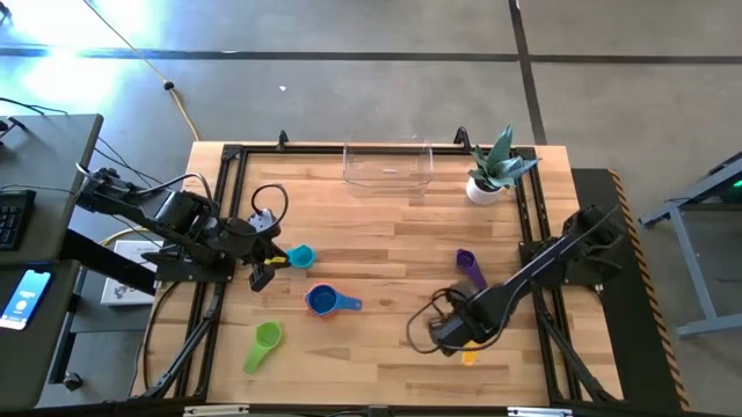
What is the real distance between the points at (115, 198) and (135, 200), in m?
0.040
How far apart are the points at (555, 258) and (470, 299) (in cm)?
17.0
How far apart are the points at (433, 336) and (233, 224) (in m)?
0.494
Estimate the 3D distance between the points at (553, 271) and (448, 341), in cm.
22.9
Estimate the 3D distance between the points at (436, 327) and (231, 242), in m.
0.482
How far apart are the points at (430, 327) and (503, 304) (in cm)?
21.6
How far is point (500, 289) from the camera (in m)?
0.671
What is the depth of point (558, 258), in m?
0.638
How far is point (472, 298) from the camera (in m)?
0.687
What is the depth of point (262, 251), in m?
0.729
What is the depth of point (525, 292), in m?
0.655
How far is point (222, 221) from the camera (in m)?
0.599
